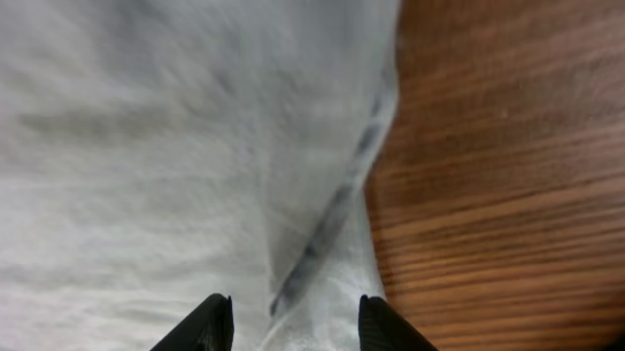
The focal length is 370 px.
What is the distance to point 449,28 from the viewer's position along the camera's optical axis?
0.248ft

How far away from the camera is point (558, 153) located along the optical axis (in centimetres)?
8.8

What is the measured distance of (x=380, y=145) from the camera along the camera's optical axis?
0.308 feet

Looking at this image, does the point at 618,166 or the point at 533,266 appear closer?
the point at 618,166

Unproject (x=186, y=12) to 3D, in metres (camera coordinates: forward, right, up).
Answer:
(0.080, -0.028, 0.036)

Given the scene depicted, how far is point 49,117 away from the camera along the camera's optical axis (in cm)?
10.3

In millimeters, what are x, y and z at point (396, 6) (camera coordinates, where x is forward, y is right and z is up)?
(74, 17, 34)

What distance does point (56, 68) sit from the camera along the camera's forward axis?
93 millimetres

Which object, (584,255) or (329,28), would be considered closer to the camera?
(329,28)

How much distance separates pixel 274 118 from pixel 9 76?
0.074 m

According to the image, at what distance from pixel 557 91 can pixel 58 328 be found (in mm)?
234

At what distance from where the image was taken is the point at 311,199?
10.7cm

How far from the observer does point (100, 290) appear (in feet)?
0.514

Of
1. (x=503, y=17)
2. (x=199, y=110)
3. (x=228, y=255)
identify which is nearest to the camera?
(x=503, y=17)

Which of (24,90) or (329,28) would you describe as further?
(24,90)

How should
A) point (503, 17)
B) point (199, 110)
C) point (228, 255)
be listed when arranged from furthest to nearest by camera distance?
point (228, 255), point (199, 110), point (503, 17)

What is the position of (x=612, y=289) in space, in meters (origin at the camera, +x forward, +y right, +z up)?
(0.112, 0.087, -0.033)

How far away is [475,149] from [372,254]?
0.148 feet

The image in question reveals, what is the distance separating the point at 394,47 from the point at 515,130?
3.4cm

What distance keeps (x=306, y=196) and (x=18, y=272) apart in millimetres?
143

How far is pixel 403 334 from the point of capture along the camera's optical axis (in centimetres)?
7.0

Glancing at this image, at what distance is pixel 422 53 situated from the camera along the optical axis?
0.260 feet

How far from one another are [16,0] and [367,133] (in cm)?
8.9
